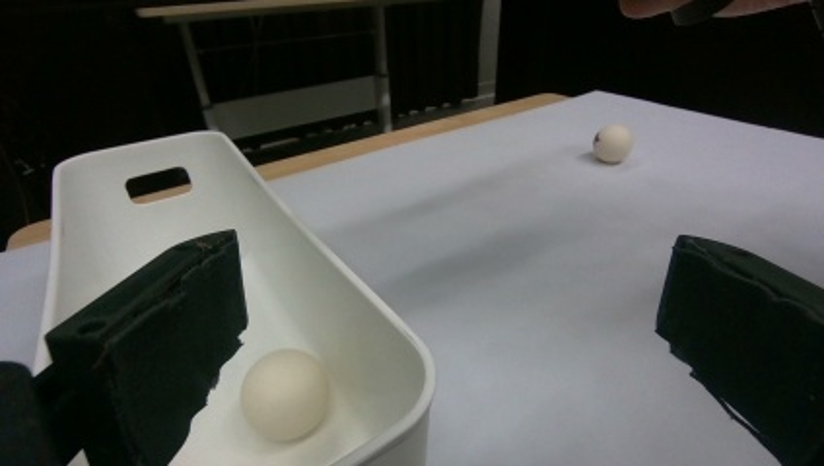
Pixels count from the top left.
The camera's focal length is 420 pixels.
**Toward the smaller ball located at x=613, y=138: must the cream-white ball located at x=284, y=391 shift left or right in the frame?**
right

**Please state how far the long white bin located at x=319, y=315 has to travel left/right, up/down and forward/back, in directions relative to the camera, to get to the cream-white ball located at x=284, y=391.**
left: 1.7 cm, down: 3.6 cm, back: 0.0 cm

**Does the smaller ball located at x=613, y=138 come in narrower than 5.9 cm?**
yes

